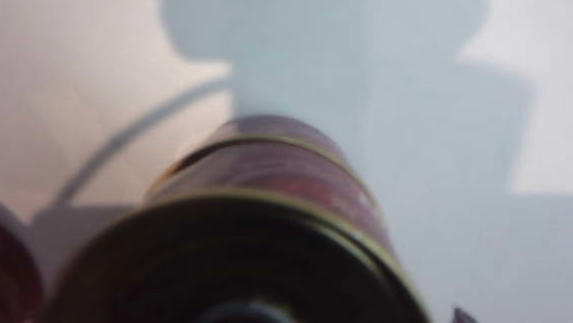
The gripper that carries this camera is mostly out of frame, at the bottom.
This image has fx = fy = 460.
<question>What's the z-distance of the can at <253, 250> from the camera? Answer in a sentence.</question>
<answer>Along the camera's viewing axis, the can at <253, 250> is 2.4 inches out.</answer>
